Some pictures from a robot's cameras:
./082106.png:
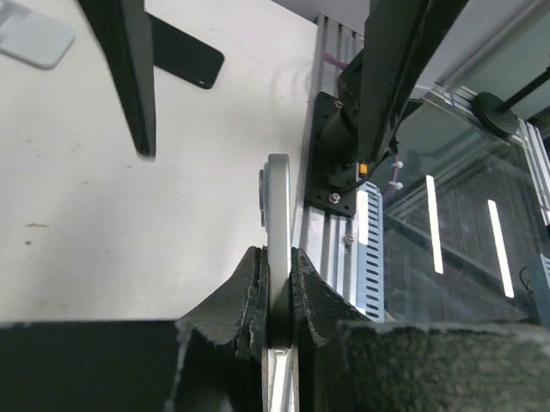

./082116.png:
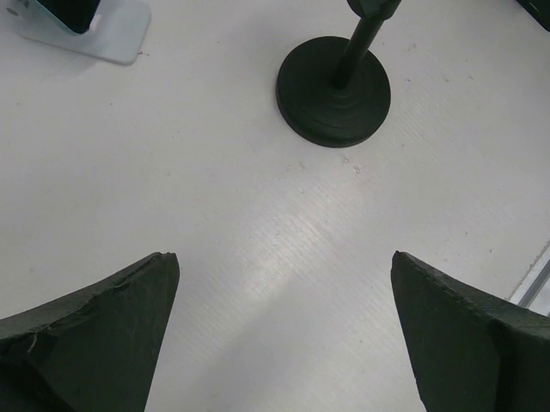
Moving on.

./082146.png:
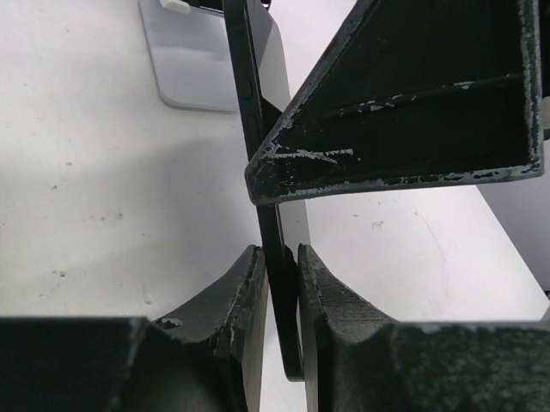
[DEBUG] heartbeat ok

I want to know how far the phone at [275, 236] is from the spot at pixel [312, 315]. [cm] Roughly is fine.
5
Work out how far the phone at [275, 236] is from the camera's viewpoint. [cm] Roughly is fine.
13
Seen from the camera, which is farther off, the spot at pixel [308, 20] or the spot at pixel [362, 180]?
spot at pixel [308, 20]
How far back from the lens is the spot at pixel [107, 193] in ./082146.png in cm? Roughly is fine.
21
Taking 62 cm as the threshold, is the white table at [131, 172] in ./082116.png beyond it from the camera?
no
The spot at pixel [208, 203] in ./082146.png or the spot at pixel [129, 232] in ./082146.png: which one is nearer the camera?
spot at pixel [129, 232] in ./082146.png
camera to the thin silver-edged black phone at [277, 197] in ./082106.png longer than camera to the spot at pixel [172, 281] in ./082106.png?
no
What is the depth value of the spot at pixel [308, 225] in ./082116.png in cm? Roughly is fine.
33
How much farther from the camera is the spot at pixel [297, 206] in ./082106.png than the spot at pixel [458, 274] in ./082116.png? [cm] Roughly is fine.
11
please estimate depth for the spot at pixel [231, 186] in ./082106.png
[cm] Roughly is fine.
42
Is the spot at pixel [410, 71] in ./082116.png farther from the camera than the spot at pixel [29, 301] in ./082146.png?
yes
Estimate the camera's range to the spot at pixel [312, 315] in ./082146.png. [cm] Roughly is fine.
8
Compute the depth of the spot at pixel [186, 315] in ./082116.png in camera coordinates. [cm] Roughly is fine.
31
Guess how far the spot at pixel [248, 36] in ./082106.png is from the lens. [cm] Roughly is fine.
55
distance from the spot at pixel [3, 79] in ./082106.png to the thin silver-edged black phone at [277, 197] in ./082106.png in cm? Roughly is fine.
37
